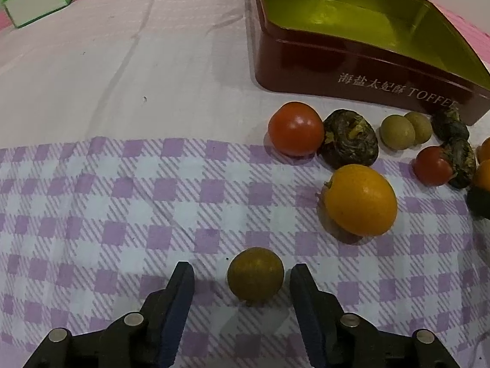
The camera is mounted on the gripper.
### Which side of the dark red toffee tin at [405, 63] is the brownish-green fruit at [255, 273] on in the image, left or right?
left

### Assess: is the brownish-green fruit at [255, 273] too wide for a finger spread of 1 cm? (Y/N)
Y

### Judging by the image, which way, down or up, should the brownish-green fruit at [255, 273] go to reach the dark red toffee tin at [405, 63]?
up

